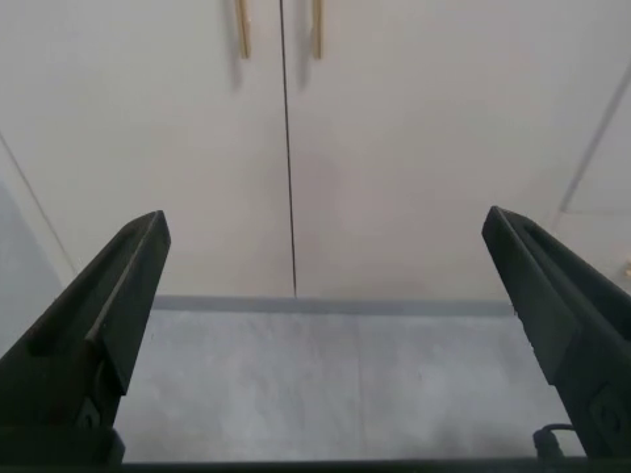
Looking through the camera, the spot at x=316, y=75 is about 50.6 cm away.
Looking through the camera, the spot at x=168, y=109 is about 53.5 cm away.
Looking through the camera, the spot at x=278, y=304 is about 92.4 cm away.
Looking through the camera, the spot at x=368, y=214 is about 66.7 cm away.
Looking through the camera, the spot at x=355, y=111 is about 54.0 cm away.
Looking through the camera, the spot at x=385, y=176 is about 61.3 cm away.
